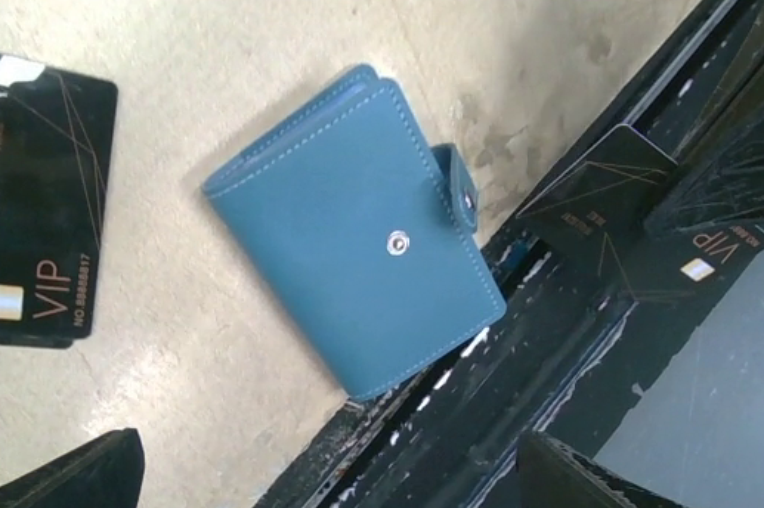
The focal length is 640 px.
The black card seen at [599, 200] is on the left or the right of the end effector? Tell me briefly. My answer: right.
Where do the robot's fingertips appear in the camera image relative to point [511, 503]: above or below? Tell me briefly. In the camera image, the robot's fingertips are above point [511, 503].
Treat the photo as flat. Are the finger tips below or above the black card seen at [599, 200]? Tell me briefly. The finger tips appear below the black card seen at [599, 200] in the photo.
